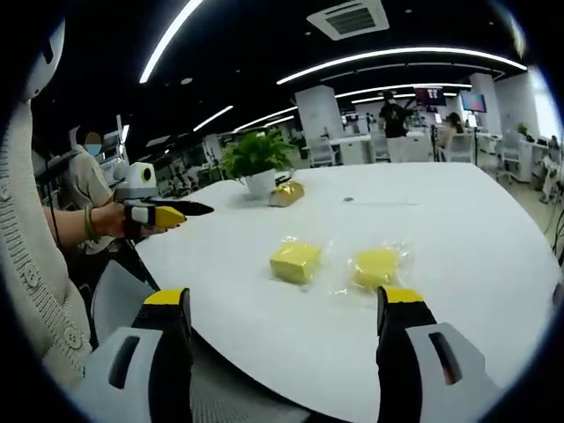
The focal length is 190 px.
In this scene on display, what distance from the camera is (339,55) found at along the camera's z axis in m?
2.774

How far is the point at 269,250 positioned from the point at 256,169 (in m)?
0.491

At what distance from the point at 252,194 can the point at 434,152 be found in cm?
329.8

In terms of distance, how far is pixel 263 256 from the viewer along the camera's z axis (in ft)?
1.491

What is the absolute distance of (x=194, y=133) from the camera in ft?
16.405

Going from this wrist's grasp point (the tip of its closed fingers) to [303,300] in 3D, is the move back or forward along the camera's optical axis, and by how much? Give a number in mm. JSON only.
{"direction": "forward", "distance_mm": 167}

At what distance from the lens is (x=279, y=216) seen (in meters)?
0.670

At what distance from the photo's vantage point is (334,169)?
1150mm

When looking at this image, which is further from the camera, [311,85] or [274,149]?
[311,85]

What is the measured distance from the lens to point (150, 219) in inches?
8.27

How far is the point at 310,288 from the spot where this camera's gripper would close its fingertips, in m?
0.213

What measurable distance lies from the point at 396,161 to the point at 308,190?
2412 millimetres

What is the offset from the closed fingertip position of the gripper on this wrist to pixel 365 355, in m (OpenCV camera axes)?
(0.094, 0.133, 0.038)

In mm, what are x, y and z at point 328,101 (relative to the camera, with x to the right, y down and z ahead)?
(1343, -3196, 4807)

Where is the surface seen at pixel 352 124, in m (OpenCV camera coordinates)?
(2.099, -2.532, 4.942)

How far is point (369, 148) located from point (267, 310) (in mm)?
3431

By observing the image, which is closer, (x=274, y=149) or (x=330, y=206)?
(x=330, y=206)

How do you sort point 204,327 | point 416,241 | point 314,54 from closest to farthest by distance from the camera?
point 204,327, point 416,241, point 314,54

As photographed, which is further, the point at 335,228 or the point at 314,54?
the point at 314,54

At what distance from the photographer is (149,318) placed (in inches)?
2.45

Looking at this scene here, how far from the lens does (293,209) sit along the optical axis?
2.293 feet

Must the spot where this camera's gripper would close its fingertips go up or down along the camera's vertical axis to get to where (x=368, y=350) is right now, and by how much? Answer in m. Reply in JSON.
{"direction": "down", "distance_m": 0.130}

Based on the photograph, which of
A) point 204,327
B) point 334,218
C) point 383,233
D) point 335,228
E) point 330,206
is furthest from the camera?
point 330,206

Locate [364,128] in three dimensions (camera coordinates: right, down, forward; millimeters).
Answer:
(2443, -2424, 4871)

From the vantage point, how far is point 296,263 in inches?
13.10

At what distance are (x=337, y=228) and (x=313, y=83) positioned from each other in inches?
223.41

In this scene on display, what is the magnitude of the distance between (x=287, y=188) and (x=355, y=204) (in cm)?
28.3
